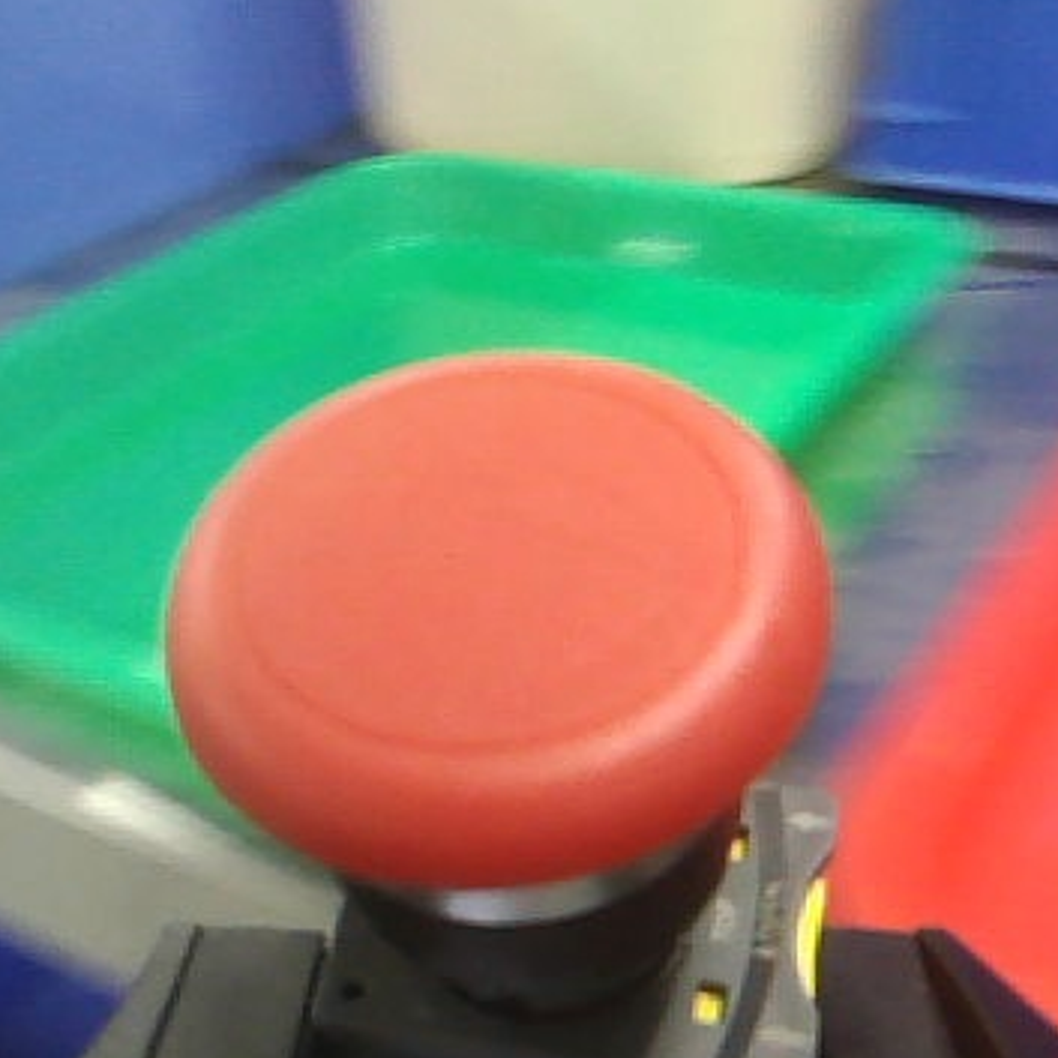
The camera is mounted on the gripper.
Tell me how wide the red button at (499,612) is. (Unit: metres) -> ~0.036 m
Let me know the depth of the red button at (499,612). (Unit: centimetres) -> ~7.8 cm
